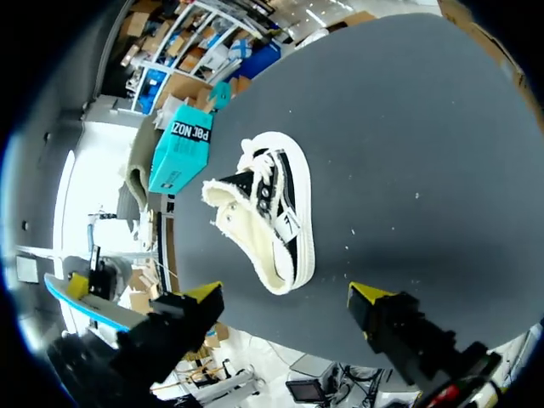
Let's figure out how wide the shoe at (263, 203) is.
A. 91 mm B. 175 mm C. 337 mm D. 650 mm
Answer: B
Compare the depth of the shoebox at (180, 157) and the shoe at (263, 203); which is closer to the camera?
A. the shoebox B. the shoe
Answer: B
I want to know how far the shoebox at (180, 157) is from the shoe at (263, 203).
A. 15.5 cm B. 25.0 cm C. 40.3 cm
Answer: C
